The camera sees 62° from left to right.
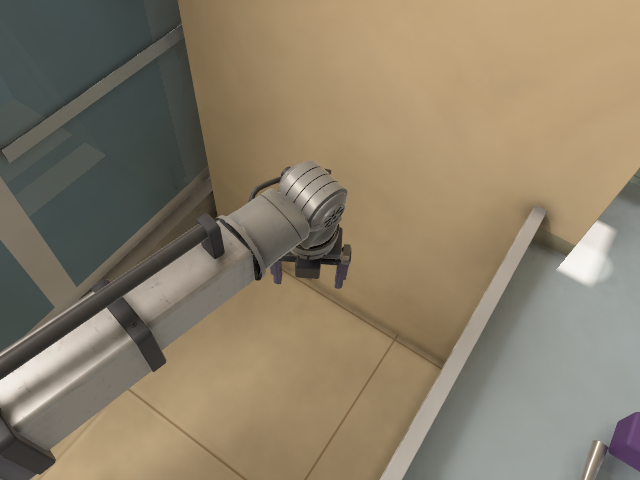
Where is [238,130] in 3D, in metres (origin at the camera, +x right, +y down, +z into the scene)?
(-0.220, -0.295, 1.437)

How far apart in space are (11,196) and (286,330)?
0.878 m

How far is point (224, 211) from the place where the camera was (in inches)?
72.34

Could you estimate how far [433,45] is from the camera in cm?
90.9

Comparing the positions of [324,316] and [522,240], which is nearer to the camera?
[522,240]

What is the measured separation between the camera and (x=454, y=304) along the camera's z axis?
142.2cm

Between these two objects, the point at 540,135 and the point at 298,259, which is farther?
the point at 540,135

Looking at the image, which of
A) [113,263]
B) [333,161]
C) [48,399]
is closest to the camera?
[48,399]

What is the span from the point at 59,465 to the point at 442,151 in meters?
1.317

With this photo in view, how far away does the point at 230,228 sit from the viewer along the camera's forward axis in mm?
521

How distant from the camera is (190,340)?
1.692 metres

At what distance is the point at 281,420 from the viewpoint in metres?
1.569

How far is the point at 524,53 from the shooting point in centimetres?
82.7

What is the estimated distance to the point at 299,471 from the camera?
1.493 metres

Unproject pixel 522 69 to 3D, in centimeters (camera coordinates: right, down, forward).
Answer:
(32.2, -27.1, 84.7)

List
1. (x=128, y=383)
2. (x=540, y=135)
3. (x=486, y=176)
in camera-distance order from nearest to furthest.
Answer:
(x=128, y=383) < (x=540, y=135) < (x=486, y=176)

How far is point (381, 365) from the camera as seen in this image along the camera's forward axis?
66.06 inches

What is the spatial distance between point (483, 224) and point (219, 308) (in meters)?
0.955

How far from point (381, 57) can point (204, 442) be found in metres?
1.151

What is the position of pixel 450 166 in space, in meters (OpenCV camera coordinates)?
(0.265, -0.149, 1.082)

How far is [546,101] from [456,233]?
1.363 ft

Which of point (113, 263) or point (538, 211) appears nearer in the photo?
point (538, 211)

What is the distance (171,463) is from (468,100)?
123.1cm
